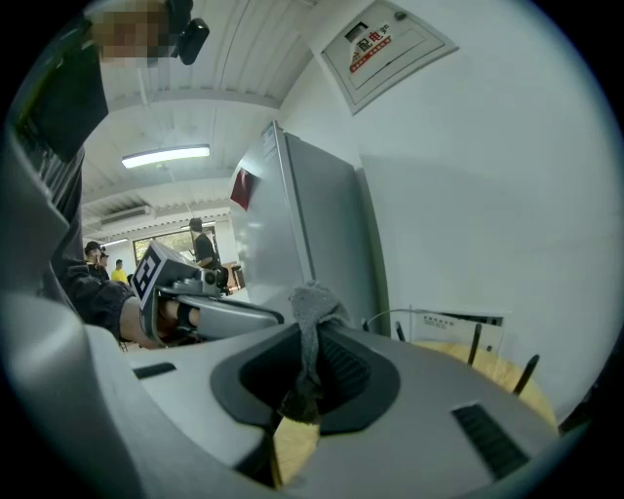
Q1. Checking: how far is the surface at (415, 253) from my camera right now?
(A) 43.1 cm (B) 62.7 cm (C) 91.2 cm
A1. A

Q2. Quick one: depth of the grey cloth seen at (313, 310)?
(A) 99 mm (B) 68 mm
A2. A

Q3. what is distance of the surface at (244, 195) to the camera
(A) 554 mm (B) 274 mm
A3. A

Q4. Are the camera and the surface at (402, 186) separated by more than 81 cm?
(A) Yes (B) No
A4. B

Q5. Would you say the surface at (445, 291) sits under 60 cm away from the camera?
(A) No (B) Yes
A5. B

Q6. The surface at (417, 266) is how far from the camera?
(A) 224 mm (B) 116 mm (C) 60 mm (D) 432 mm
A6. D

